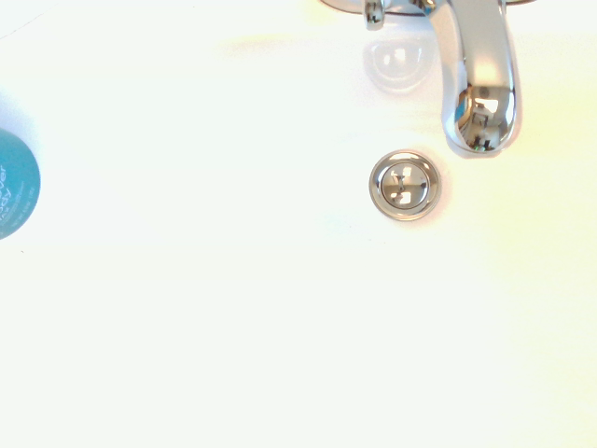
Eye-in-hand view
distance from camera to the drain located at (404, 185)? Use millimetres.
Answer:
Around 463mm.
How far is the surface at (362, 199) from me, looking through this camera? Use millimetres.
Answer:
It's about 465mm away.
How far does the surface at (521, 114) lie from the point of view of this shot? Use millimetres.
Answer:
Estimated at 465mm.
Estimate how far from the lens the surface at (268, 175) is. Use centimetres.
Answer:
Roughly 47.0cm from the viewpoint.
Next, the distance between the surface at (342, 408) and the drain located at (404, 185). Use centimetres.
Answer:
I'd say 18.6cm.
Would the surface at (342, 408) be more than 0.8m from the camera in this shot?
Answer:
nope
